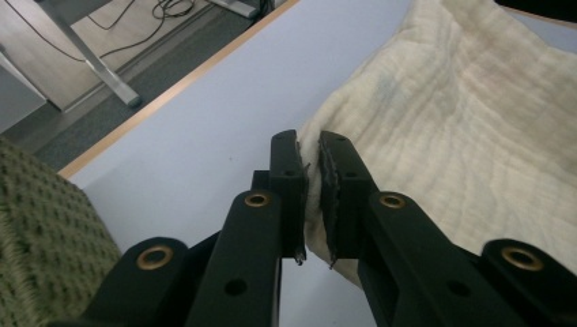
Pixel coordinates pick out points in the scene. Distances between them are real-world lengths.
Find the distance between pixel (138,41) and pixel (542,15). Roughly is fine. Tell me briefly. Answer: Just about 6 feet.
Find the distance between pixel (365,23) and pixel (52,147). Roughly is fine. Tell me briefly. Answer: Just about 5 feet.
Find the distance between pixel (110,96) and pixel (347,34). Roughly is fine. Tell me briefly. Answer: Just about 5 feet.
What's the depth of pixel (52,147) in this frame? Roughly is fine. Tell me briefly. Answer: Pixel (52,147) sits about 4 feet away.
